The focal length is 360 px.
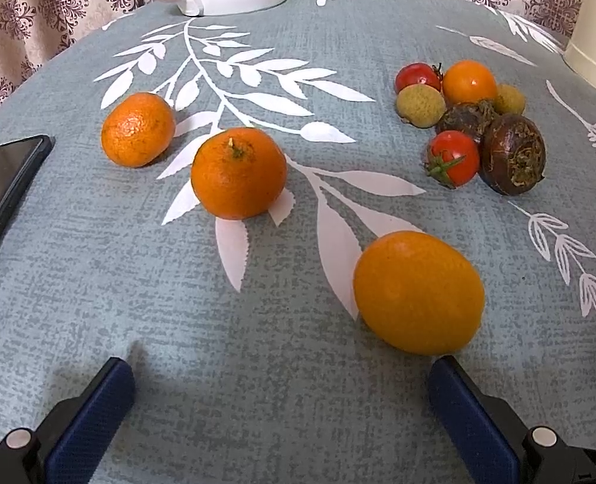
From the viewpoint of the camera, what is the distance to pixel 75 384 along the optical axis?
0.327 ft

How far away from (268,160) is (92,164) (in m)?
0.108

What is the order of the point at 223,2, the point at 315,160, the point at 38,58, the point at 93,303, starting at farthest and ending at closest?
the point at 38,58, the point at 223,2, the point at 315,160, the point at 93,303

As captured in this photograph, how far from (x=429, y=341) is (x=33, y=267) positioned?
15.8cm

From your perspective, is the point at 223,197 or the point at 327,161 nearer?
the point at 223,197

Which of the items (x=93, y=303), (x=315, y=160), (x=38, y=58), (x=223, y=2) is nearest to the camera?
(x=93, y=303)

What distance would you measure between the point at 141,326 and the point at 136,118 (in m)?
0.098

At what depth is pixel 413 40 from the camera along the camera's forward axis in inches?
11.08

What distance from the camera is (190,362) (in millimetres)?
109

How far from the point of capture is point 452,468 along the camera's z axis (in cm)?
8.7

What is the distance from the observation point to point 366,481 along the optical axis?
3.39 inches

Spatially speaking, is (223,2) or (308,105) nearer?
(308,105)

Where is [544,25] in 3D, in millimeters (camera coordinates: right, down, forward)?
(452, -399, 457)

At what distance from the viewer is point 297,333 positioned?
0.117 metres

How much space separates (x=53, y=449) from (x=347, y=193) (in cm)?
14.4

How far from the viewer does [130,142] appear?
6.07 inches

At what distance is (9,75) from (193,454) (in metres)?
0.824

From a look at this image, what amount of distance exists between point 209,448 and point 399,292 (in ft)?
0.234

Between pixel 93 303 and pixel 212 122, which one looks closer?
pixel 93 303

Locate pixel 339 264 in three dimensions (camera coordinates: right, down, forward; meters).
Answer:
(0.016, 0.008, 0.136)

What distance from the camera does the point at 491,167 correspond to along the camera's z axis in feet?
0.517

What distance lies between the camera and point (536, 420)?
0.095m

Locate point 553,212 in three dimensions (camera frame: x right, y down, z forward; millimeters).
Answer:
(136, -17, 158)
